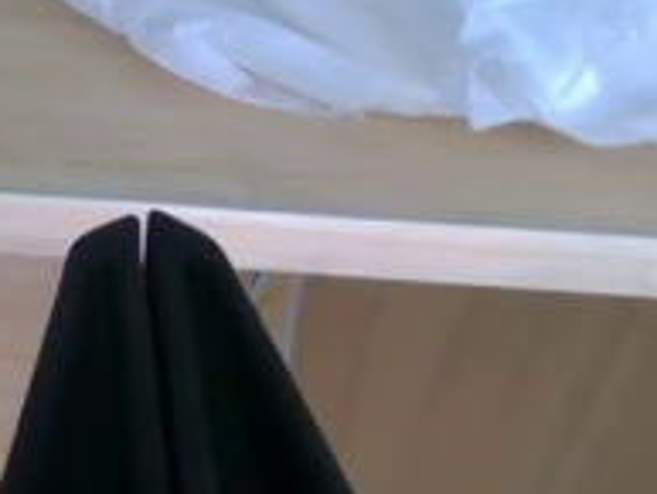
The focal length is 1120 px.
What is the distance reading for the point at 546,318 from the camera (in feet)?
1.691

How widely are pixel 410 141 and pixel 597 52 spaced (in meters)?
0.074

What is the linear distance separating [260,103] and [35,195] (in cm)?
8.5

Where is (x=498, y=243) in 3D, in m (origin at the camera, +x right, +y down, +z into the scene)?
(0.040, 0.000, 0.290)

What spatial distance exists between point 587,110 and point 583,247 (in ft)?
0.127

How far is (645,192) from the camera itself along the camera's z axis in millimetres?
324

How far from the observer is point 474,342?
580 mm

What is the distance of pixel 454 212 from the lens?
29.2cm

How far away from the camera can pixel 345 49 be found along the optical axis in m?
0.310

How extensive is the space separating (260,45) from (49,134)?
0.065 meters

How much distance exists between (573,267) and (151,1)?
0.455ft

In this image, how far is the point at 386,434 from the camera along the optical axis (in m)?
0.683

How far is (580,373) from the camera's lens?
483mm

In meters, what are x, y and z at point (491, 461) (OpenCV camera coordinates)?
(0.074, 0.102, 0.552)

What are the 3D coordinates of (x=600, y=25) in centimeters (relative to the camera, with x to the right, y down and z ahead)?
(5.6, -4.7, 25.8)

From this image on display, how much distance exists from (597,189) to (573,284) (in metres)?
0.034

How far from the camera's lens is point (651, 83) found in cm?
26.8

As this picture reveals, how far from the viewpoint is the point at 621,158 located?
338 millimetres
